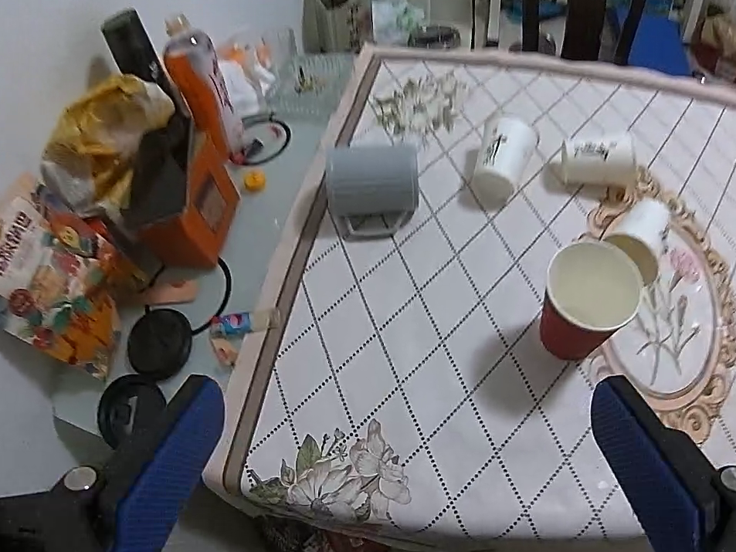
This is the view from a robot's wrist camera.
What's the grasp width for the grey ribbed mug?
About 10.3 centimeters
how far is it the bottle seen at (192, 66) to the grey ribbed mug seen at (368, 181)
About 27.7 centimeters
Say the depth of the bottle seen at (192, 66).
About 53.1 centimeters
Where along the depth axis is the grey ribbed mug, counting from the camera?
About 52.3 centimeters
